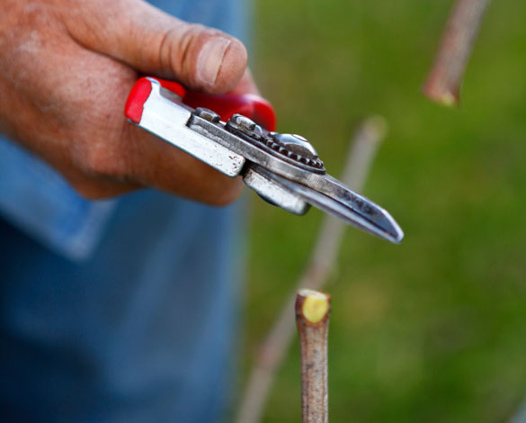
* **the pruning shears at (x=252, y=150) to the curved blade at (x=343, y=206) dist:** 0.04 meters
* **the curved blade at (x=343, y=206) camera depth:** 0.42 meters
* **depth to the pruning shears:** 0.42 meters
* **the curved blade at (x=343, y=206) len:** 0.06 meters
